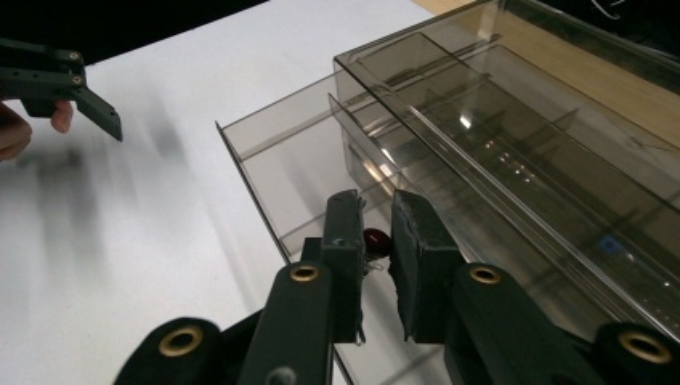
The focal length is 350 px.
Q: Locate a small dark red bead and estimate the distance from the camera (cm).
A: x=374, y=238, 10 cm
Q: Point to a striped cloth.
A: can't see any striped cloth
